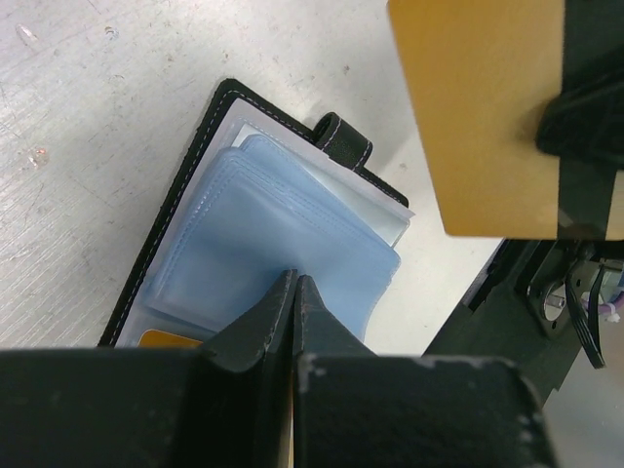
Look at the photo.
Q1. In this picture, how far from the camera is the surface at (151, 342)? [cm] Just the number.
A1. 12.7

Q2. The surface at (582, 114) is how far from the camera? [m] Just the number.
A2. 0.082

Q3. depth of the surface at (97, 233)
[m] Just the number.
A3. 0.122

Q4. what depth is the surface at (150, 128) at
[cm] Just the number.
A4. 12.5

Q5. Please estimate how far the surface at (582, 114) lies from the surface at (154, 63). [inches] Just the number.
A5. 4.7

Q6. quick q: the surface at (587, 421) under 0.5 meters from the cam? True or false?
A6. True.

